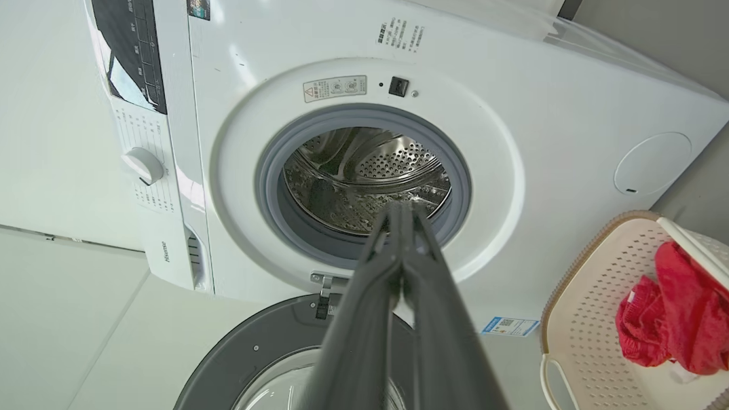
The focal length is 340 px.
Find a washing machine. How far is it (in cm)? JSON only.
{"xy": [334, 85], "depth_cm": 42.9}
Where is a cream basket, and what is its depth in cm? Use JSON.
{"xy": [635, 405], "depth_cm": 50.2}
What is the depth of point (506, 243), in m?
0.592
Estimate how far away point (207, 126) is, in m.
0.446
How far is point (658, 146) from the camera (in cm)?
47.7
